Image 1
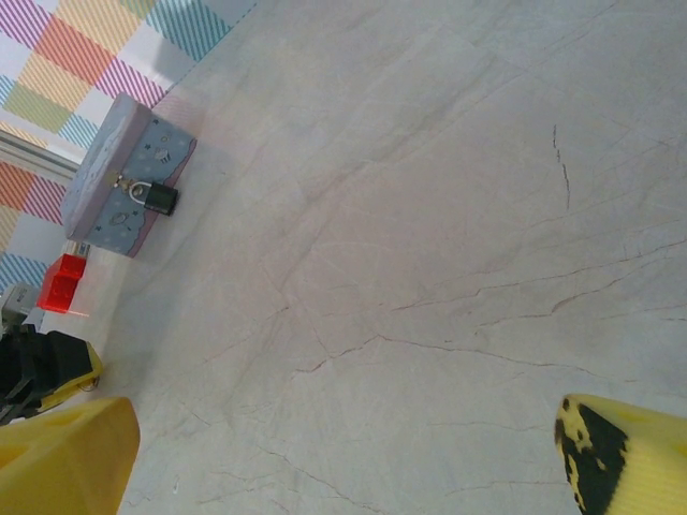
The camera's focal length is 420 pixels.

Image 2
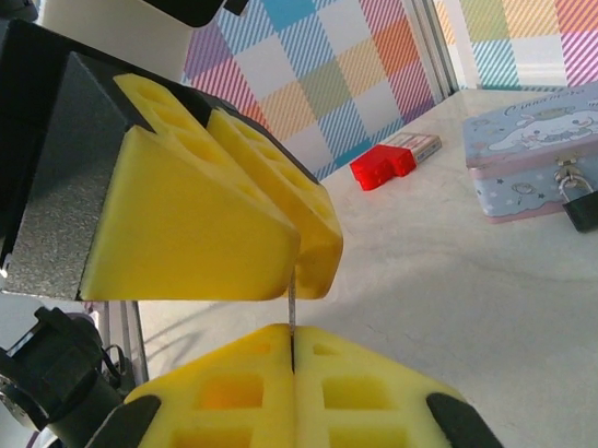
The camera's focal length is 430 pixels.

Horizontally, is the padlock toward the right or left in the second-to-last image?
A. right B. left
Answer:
B
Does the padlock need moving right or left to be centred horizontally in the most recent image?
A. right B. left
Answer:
B
